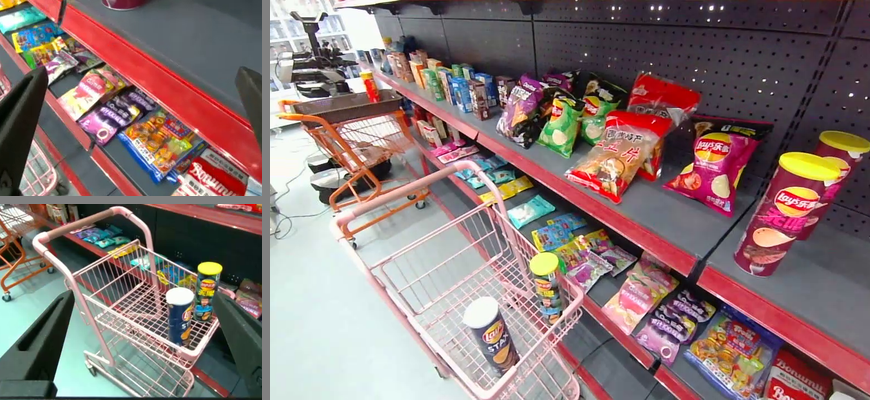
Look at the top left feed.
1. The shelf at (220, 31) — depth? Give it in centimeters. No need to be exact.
Around 32 cm
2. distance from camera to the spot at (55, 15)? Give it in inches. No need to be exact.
Around 15 in
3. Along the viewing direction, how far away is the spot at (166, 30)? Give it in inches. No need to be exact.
Around 12 in
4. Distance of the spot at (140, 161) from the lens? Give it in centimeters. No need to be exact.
Around 62 cm
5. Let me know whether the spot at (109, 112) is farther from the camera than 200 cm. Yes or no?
No
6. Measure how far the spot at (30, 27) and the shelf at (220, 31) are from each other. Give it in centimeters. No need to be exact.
Around 99 cm
